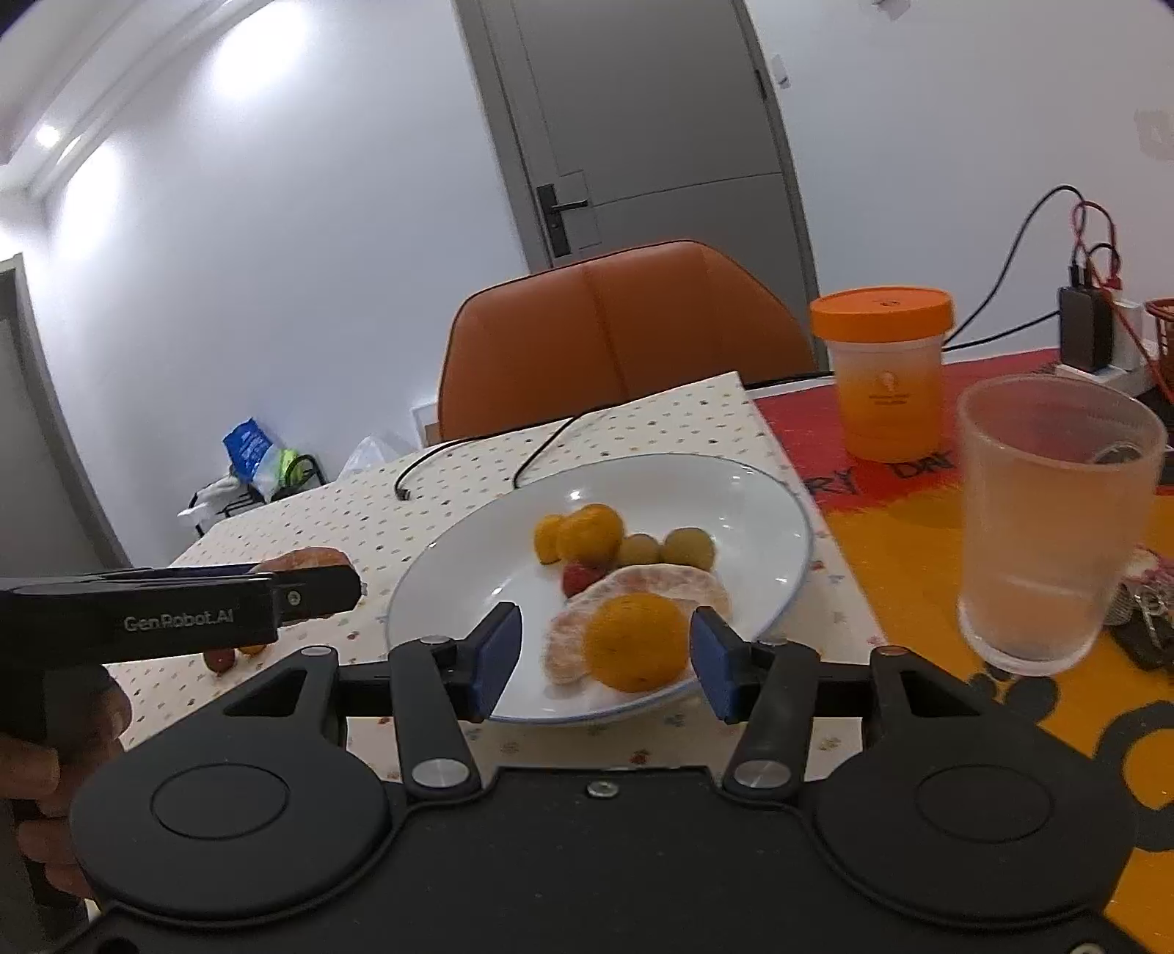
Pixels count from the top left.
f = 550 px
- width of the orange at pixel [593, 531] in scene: 3.4 cm
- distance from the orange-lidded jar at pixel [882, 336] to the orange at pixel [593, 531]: 20.7 cm
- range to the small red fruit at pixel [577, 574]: 26.6 cm
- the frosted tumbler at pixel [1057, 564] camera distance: 13.3 cm
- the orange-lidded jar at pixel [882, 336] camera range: 29.1 cm
